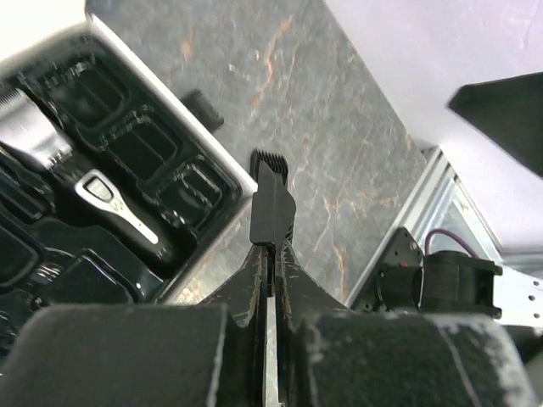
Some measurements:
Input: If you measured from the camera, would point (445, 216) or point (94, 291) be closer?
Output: point (94, 291)
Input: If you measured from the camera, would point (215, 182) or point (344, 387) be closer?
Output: point (344, 387)
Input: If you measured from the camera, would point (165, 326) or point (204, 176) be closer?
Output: point (165, 326)
